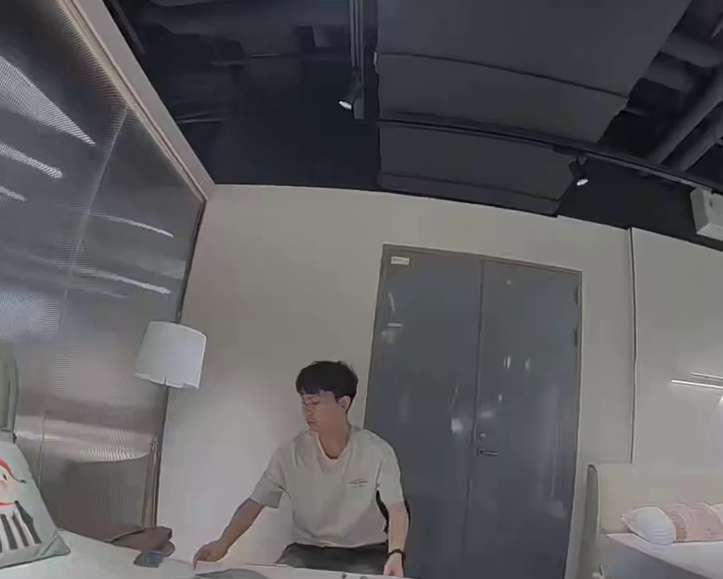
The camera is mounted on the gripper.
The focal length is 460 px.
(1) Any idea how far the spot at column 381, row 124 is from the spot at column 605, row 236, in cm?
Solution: 190.1cm
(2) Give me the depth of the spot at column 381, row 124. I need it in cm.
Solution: 272.6cm
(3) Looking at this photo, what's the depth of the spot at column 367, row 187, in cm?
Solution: 345.0cm
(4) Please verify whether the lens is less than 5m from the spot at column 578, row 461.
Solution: Yep
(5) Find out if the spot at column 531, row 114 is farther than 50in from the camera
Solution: Yep
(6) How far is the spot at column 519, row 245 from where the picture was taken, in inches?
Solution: 127.4in
